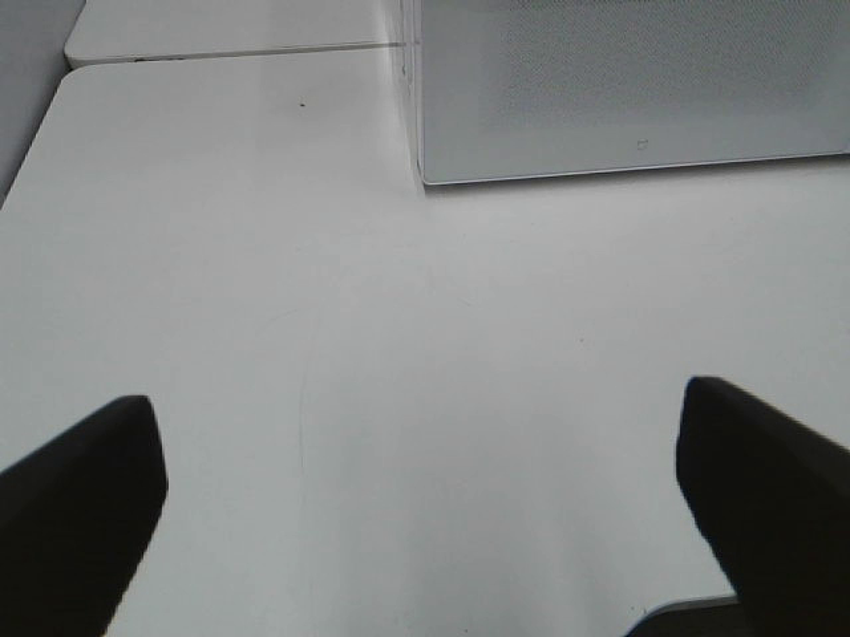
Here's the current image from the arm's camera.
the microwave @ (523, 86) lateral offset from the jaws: 7.9cm to the right
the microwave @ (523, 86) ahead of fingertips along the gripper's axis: 39.4cm
